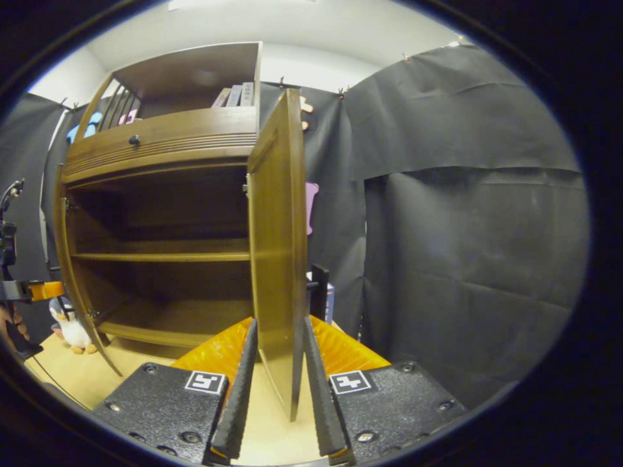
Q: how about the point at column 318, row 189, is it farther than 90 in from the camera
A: No.
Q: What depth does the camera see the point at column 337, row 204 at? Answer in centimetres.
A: Approx. 117.7 cm.
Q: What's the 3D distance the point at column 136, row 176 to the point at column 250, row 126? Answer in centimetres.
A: Approx. 28.9 cm.
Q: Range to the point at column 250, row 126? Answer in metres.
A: Approx. 0.379 m.
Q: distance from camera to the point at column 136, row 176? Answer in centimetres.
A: Approx. 32.4 cm.
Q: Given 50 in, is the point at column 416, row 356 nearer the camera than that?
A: Yes.
